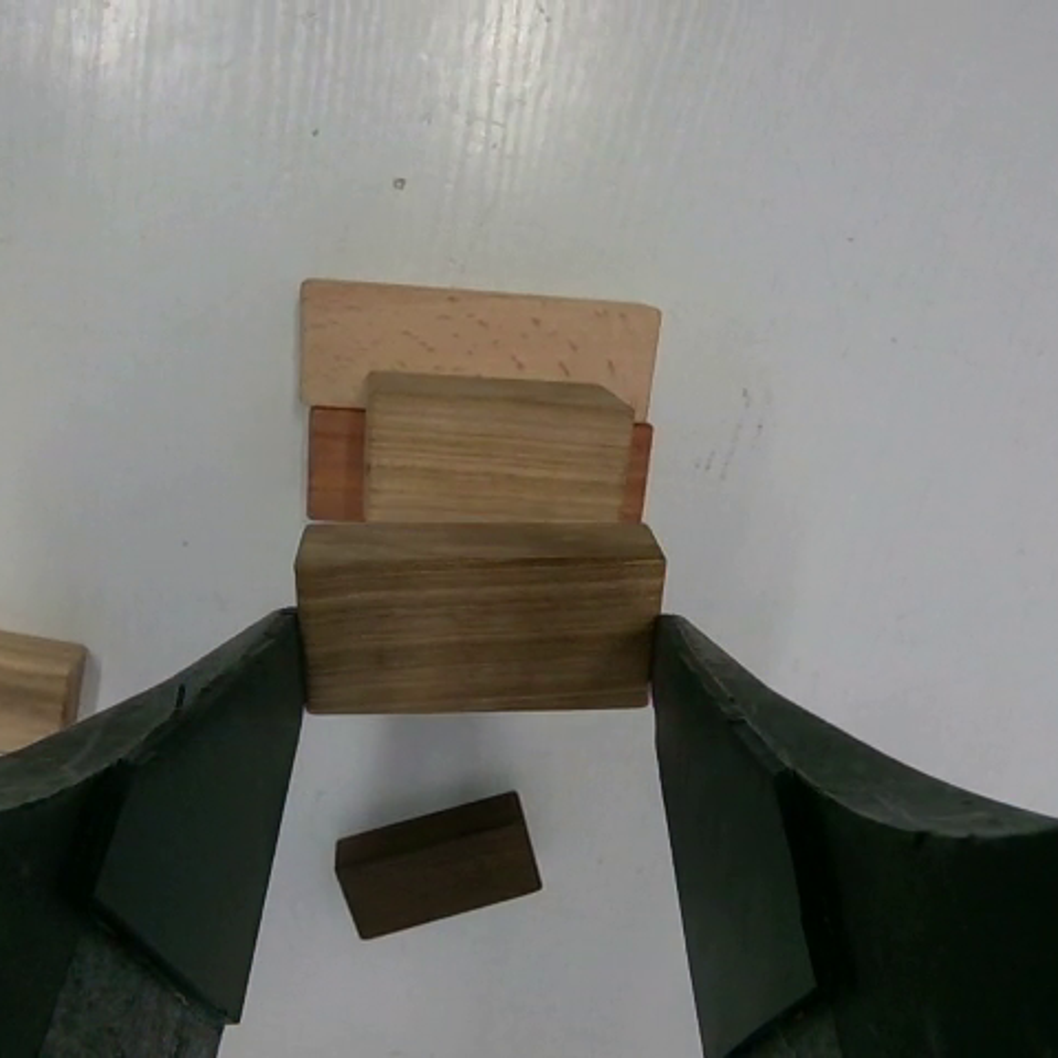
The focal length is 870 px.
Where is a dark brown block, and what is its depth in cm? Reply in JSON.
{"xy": [437, 865], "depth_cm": 26.5}
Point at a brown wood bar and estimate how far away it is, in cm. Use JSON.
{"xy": [474, 618], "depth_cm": 14.0}
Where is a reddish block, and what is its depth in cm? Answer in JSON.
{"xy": [325, 463], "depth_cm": 22.0}
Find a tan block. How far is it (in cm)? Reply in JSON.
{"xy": [497, 448], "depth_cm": 19.3}
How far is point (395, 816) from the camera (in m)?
0.274
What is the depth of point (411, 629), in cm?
14.0
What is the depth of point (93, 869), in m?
0.075
